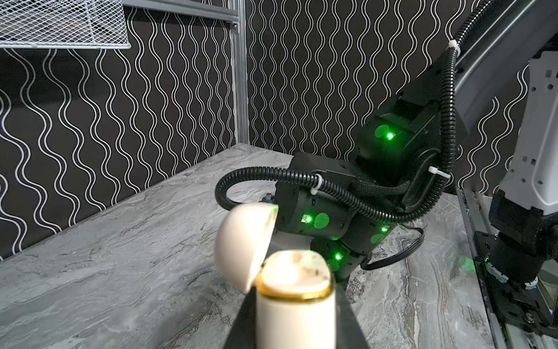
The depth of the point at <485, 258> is 42.0 cm.
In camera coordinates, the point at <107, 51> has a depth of 53.7 cm.
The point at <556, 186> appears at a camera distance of 29.6 cm.
